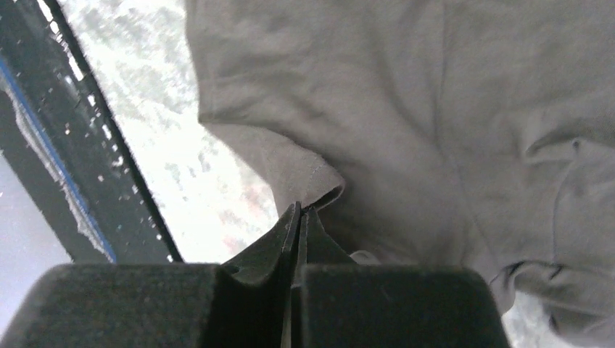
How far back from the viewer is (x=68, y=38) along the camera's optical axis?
0.610ft

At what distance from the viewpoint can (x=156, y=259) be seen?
250 millimetres

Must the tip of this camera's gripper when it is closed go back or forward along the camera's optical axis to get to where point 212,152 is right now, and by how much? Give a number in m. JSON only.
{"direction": "forward", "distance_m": 0.041}

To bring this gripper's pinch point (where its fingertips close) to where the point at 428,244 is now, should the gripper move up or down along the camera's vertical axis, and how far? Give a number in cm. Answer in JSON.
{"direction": "down", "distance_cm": 2.0}

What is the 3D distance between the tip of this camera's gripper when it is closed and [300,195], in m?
0.010

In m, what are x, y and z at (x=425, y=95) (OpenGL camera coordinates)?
(0.050, 0.035, -0.141)

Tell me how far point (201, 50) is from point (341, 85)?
2.94 inches

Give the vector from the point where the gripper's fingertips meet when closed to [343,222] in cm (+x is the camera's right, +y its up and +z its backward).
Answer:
(2.3, -1.0, -3.0)

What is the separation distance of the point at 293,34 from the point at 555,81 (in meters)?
0.110

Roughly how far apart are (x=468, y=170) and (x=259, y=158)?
10.7cm

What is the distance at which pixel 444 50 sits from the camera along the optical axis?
131mm

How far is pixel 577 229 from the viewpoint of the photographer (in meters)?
0.143

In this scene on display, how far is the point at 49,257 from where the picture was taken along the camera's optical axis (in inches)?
11.56

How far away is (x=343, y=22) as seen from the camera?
0.451ft

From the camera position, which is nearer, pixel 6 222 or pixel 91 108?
pixel 91 108

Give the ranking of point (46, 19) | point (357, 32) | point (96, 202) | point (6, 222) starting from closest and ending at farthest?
point (357, 32) < point (46, 19) < point (96, 202) < point (6, 222)

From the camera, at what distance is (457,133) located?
144mm

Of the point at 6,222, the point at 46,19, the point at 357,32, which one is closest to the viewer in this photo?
the point at 357,32

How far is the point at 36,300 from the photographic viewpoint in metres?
0.032

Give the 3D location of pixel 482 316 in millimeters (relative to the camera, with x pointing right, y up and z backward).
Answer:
(17, -14, -31)

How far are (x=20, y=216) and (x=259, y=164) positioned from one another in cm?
25.5

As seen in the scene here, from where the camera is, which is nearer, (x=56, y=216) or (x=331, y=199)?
(x=331, y=199)

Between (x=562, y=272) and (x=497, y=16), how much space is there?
12.4 cm

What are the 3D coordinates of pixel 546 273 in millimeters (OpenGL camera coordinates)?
(116, -50, -155)

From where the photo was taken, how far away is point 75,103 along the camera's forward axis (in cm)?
20.6

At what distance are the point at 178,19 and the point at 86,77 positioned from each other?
8.2cm
